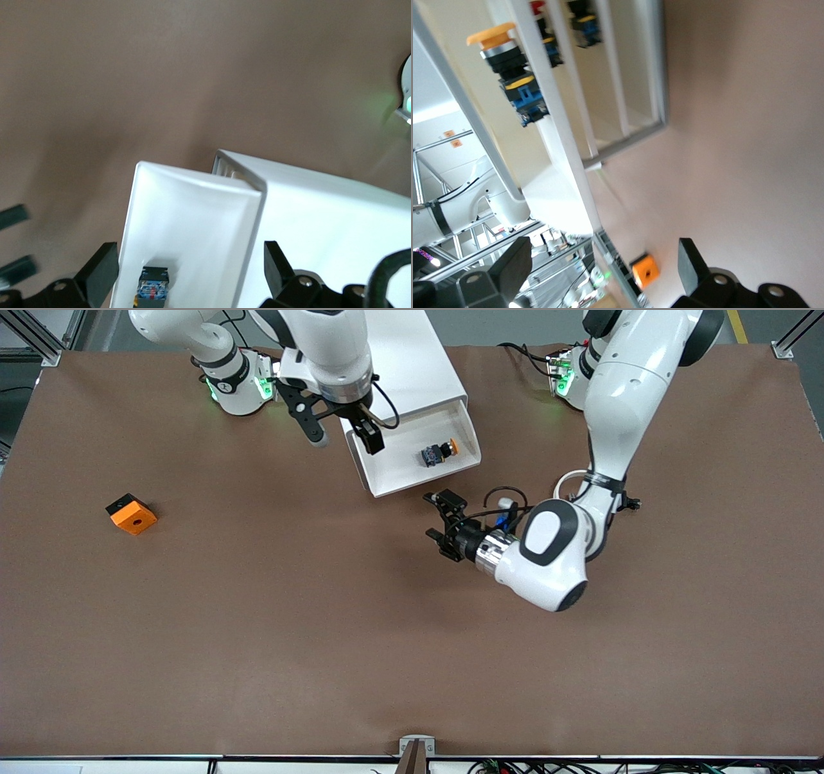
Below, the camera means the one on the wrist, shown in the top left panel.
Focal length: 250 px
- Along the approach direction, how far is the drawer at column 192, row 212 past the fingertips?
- 14.8 cm.
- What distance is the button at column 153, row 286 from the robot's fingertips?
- 17.2 cm.
